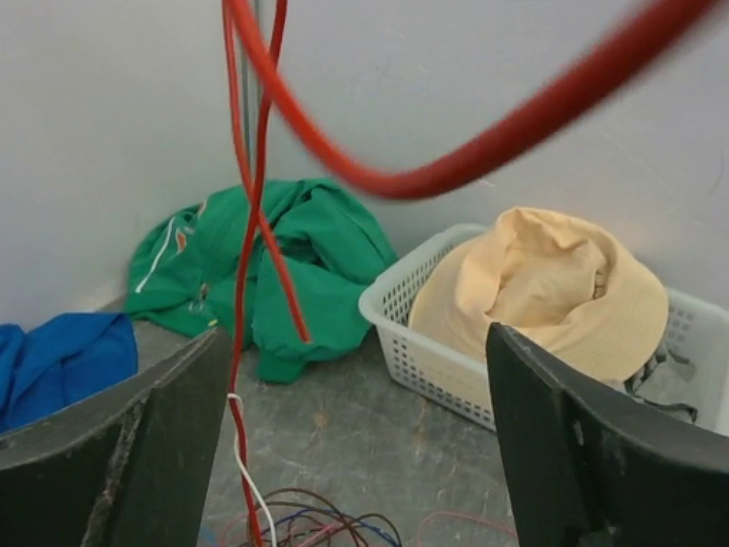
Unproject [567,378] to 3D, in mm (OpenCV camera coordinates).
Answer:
(38, 20, 105)

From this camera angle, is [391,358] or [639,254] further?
[639,254]

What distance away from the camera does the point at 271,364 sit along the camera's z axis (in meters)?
0.600

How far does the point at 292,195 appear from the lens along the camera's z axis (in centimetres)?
66.5

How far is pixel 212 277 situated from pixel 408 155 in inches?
11.89

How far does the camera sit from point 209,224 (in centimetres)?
66.7

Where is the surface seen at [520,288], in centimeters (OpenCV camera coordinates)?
(16.1, 1.5, 57.9)

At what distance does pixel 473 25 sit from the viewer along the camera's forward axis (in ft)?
2.094

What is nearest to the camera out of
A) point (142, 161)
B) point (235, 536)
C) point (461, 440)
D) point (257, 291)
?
point (235, 536)

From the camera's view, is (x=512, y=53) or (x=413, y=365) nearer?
(x=413, y=365)

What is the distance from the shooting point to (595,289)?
58.1 centimetres

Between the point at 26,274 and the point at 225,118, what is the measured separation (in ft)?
1.131

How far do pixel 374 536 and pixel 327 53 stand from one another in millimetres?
592

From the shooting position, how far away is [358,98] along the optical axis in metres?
0.755

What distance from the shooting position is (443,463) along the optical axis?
534mm

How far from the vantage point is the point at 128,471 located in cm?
8.7

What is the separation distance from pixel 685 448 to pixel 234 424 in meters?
0.530

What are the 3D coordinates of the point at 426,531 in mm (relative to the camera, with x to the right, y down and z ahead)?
(52, 219, 473)

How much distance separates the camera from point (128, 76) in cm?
66.0

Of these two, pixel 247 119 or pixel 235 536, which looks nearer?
pixel 235 536

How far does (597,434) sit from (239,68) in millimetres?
808

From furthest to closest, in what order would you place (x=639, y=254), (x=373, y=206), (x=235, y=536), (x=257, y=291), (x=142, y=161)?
(x=373, y=206)
(x=142, y=161)
(x=639, y=254)
(x=257, y=291)
(x=235, y=536)

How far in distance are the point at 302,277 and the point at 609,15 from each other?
1.353 ft
